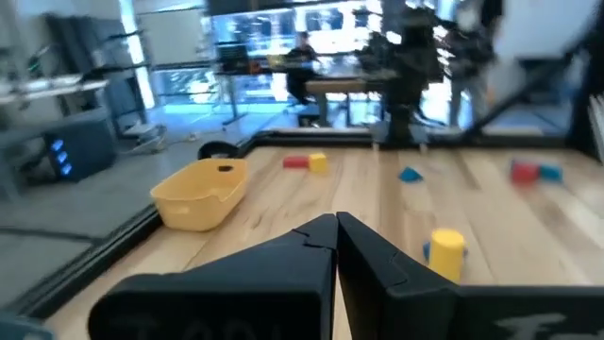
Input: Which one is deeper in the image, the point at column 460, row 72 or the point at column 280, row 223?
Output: the point at column 460, row 72
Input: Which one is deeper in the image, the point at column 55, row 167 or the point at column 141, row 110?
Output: the point at column 141, row 110
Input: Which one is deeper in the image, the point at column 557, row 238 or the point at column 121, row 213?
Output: the point at column 121, row 213
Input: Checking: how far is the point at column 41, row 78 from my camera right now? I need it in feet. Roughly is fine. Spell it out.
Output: ten feet
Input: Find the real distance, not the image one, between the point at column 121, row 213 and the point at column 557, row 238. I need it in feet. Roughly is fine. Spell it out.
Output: nine feet
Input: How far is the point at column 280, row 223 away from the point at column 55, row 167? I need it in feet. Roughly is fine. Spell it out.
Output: eleven feet
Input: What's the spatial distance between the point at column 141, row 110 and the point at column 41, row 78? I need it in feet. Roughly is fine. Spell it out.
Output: four feet
